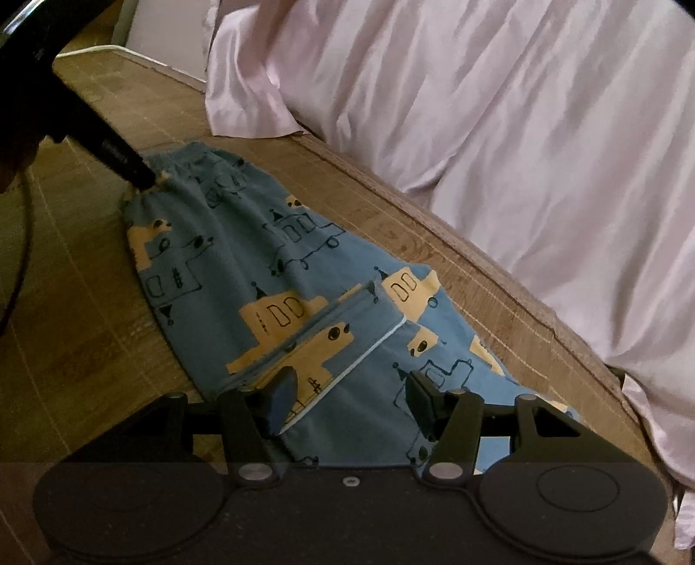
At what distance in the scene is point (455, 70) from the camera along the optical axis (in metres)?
0.334

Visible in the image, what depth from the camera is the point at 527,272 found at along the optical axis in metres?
0.391

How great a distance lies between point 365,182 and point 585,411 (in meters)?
0.394

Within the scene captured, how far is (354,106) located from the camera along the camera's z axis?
1.372ft

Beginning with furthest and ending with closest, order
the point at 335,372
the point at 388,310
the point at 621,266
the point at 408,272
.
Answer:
the point at 621,266, the point at 408,272, the point at 388,310, the point at 335,372

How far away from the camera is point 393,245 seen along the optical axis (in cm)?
32.7

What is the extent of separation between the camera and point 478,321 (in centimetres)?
29.8

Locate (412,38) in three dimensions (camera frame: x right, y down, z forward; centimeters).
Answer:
(8.1, -36.0, 32.8)

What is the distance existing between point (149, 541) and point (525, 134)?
1.433ft

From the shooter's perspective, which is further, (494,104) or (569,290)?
(569,290)

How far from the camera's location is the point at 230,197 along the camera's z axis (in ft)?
0.795

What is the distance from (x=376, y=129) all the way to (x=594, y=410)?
1.572 feet

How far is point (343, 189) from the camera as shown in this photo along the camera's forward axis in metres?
0.373

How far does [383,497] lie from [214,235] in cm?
20.5

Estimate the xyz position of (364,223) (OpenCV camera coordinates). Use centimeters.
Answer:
(1.2, -8.3, 33.6)

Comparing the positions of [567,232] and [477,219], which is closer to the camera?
[567,232]

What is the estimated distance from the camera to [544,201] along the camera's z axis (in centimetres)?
33.7

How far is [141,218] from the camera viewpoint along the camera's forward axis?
0.642 feet

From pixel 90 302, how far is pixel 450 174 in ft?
1.376

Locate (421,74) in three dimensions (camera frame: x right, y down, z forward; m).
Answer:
(0.093, -0.313, 0.356)

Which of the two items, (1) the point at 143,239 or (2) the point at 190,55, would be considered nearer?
(1) the point at 143,239

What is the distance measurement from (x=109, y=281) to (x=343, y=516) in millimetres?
212

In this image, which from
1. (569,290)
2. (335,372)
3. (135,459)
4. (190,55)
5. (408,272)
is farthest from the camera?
(190,55)
